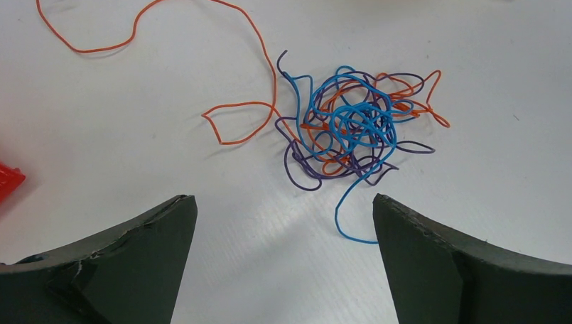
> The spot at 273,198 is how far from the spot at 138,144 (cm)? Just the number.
11.2
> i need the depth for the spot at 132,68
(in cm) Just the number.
24.9
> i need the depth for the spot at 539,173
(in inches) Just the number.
11.0
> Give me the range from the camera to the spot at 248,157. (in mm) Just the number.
246
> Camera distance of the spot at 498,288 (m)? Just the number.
0.061
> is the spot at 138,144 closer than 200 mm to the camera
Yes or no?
no
